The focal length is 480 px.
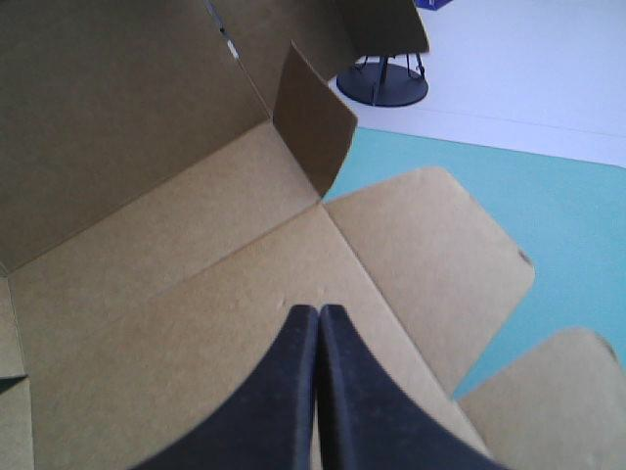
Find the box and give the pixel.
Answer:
[148, 246]

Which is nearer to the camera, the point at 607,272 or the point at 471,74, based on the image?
the point at 607,272

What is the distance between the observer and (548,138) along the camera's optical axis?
5.861 ft

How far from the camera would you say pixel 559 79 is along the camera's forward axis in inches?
77.50

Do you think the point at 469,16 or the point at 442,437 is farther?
the point at 469,16

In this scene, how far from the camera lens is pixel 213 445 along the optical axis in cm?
6.4

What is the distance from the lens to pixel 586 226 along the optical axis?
1.919ft

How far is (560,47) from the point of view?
2109 millimetres

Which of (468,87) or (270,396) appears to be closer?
(270,396)

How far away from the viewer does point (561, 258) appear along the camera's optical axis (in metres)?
0.540

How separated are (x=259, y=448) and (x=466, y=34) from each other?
245.1cm

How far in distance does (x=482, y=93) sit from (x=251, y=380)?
210.8 centimetres

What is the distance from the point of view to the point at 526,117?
187.9 centimetres

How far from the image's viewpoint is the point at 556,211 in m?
0.603

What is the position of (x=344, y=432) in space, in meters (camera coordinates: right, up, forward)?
(0.005, -0.031, 0.069)

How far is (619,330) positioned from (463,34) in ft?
6.729

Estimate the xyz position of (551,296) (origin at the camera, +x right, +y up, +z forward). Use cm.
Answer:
(24.4, -8.6, 49.7)

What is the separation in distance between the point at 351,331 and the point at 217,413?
38mm

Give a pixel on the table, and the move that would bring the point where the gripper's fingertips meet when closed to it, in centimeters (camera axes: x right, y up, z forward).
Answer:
[548, 216], offset (28.7, 2.7, 47.2)
